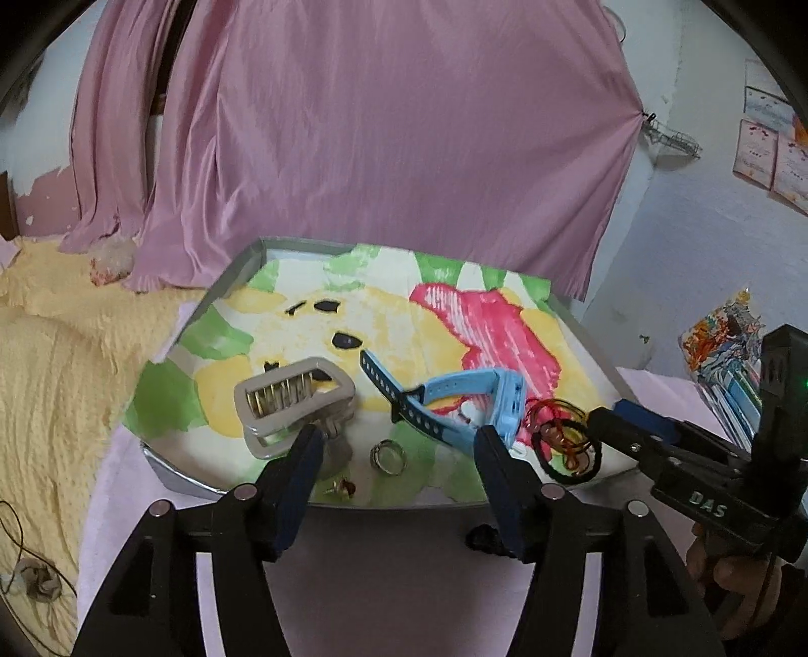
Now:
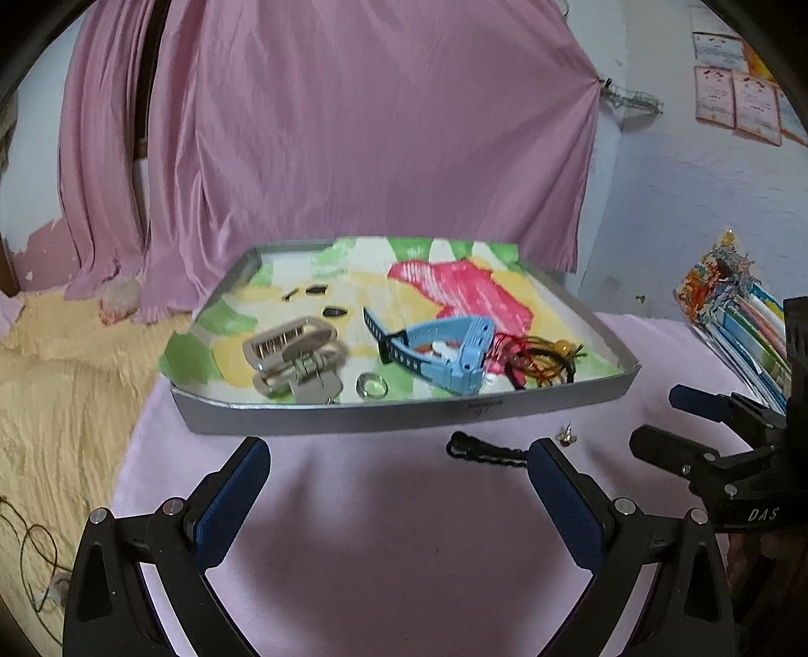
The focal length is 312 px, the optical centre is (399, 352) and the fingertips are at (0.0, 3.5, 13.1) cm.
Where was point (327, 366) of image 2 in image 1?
[339, 432]
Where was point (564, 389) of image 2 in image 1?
[592, 486]
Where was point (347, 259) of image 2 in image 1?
[366, 270]
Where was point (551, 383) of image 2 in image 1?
[577, 462]
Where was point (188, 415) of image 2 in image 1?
[161, 477]
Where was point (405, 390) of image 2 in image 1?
[426, 463]
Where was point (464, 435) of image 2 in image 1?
[488, 527]
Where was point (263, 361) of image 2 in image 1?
[259, 422]
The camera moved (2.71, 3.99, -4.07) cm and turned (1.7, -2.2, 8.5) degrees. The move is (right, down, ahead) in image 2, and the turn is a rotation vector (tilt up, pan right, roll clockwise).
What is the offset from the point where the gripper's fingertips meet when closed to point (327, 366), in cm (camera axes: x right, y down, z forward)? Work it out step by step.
Same point in image 1: (339, 432)
Lens distortion: small
With the camera's turn undone = (339, 432) rotated by (-1.7, 2.2, -8.5) degrees = (364, 449)
Disparity in y = 449 - 366 = 83 px
Pixels from centre = 449 - 352 = 97 px
Depth = (focal length * move down - pixels from centre * move ahead) / disparity = (312 * 3.99 - 97 * (-4.07)) / 83 = (1244.88 - (-394.79)) / 83 = 1639.67 / 83 = 19.8 cm
Right of the camera = (x - centre x) * depth / focal length = (327 - 399) * 19.8 / 312 = -4.6 cm
Down from the camera = (y - centre y) * depth / focal length = (366 - 352) * 19.8 / 312 = 0.9 cm
From the fingertips = (right, down, depth) - fingertips = (-4.6, 0.9, 19.8) - (0.0, 3.5, 13.1) = (-4.6, -2.6, 6.7) cm
Would the fingertips close on that exact spot? no
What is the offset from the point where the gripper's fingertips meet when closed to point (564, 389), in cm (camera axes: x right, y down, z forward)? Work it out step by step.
Same point in image 1: (592, 486)
Lens distortion: too large to triangulate
Depth: about 18.4 cm
Right of the camera: about 10.9 cm
Down from the camera: about 2.5 cm
From the fingertips = (right, down, depth) - fingertips = (10.9, 2.5, 18.4) - (0.0, 3.5, 13.1) = (10.9, -1.0, 5.3) cm
Would the fingertips close on that exact spot? no
